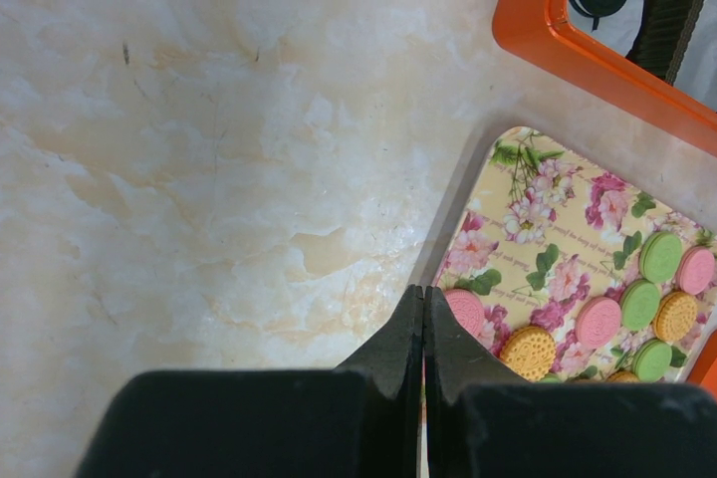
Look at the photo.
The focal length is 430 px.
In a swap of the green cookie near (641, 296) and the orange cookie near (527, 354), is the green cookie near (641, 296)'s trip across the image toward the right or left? Left
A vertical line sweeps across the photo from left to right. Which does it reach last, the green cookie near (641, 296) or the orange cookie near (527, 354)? The green cookie
